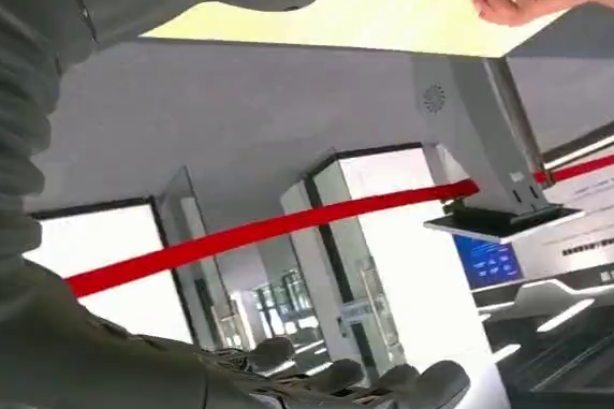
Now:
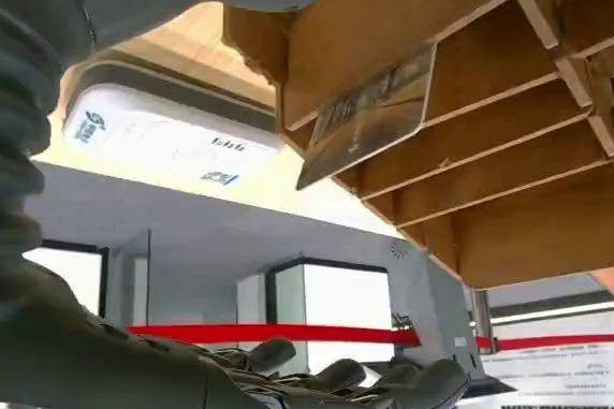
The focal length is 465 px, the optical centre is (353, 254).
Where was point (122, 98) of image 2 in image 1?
out of view
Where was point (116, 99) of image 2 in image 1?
out of view
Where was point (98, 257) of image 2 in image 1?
[146, 207]
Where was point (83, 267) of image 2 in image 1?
[138, 220]
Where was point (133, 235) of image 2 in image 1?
[172, 176]
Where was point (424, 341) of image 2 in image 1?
[481, 186]
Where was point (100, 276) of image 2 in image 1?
[156, 224]
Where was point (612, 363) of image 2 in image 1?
out of view
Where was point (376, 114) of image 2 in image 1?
out of view
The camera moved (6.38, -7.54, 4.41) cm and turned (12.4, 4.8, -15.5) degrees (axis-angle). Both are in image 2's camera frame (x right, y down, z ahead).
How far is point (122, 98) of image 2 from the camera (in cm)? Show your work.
In image 1: out of view, so can't triangulate
Estimated depth ≈ 25.8 cm
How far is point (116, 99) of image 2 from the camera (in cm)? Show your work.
In image 1: out of view, so can't triangulate
Estimated depth ≈ 25.8 cm
